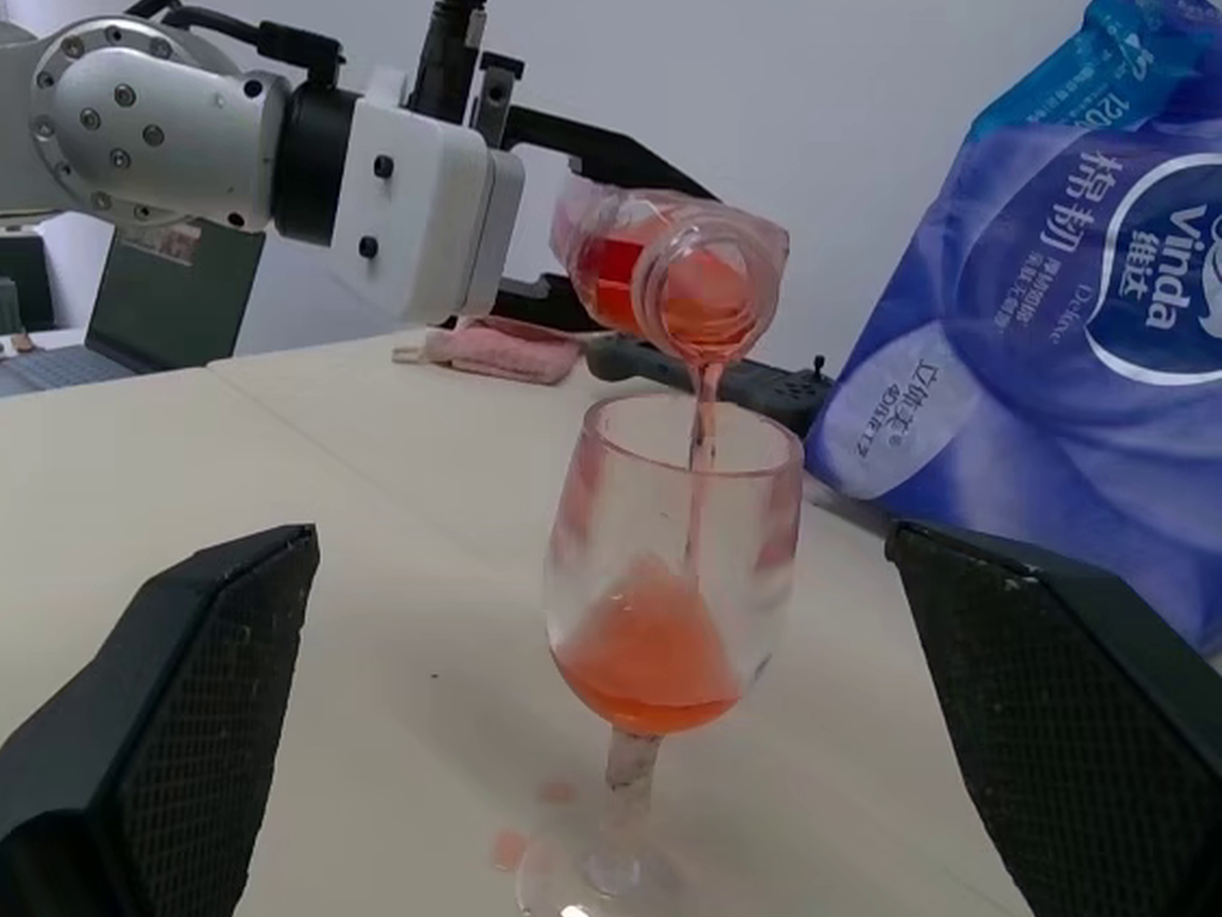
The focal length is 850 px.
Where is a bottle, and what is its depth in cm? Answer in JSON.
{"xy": [675, 271], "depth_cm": 22.2}
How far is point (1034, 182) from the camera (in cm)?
50.3
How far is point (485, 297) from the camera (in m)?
0.209
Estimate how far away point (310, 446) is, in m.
0.606
